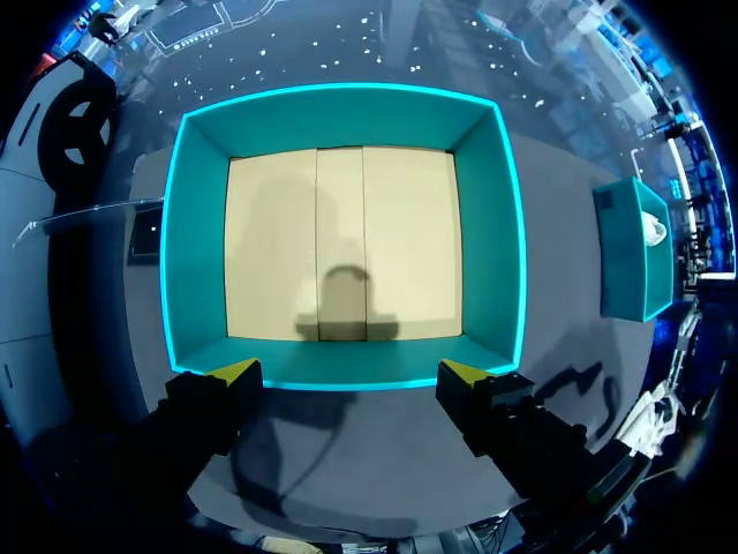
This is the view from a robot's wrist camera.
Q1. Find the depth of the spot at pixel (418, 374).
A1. 21.1 cm.

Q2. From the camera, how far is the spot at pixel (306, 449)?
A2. 33.8 cm.

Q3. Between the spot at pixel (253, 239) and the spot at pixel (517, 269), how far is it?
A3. 33.7 cm.

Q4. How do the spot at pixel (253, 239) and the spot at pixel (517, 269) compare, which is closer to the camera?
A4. The spot at pixel (517, 269).

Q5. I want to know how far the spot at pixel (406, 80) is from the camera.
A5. 33.2 cm.

